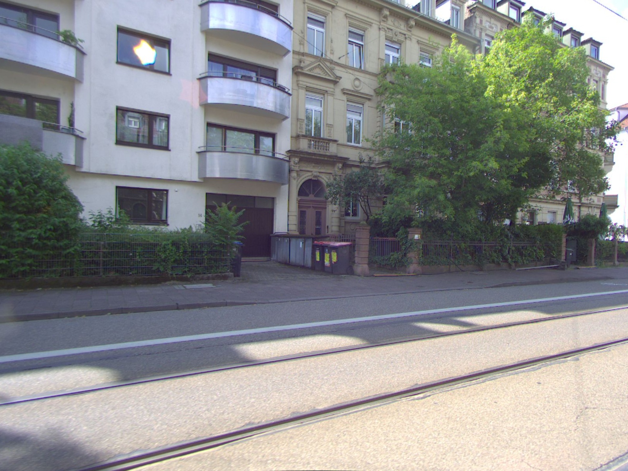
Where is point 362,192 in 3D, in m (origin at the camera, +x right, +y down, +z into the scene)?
(2.16, -1.83, 17.15)

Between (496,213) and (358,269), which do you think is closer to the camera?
(358,269)

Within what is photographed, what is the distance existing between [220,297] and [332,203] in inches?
465

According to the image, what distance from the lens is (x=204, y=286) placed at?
960cm

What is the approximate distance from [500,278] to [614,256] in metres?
15.5

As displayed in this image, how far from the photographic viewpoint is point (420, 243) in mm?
15048

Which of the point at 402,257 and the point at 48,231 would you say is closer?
the point at 48,231

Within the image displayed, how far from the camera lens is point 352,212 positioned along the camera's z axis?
69.5 feet

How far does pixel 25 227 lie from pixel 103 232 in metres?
1.61

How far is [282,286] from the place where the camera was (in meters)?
10.2

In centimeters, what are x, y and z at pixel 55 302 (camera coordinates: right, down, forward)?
(-485, 121, 730)

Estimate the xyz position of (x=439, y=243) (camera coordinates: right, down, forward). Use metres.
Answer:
(5.21, 0.30, 15.94)

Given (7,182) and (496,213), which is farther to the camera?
(496,213)

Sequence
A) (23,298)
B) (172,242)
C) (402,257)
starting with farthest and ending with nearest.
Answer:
1. (402,257)
2. (172,242)
3. (23,298)

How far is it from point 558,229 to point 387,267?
33.5ft

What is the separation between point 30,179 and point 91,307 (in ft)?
12.6

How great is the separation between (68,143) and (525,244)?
19.5 metres

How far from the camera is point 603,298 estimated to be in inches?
384

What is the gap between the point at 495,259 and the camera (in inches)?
675

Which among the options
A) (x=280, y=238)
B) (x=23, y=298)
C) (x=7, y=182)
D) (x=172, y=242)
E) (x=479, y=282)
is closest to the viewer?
(x=23, y=298)

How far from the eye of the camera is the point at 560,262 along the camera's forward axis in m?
18.3

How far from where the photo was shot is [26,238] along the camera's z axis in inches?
352

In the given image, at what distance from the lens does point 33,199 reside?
875 cm
